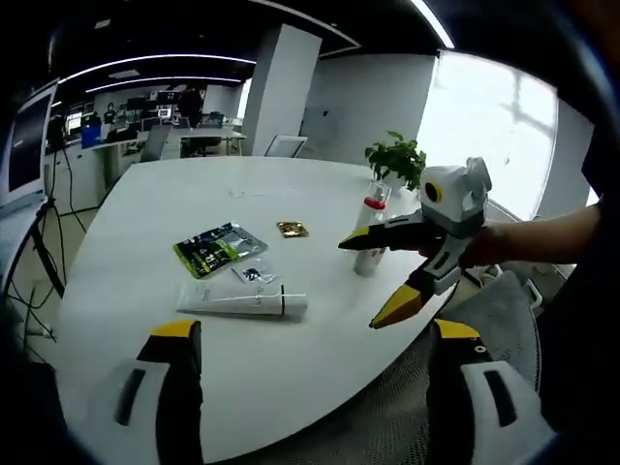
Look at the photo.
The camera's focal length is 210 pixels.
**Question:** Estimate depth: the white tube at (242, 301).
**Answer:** Approximately 251mm.

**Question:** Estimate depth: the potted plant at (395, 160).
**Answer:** Approximately 979mm.

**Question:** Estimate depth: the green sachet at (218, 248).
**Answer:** Approximately 357mm.

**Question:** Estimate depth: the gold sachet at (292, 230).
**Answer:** Approximately 483mm.

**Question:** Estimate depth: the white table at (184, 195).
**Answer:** Approximately 526mm.

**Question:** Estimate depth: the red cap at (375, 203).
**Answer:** Approximately 384mm.

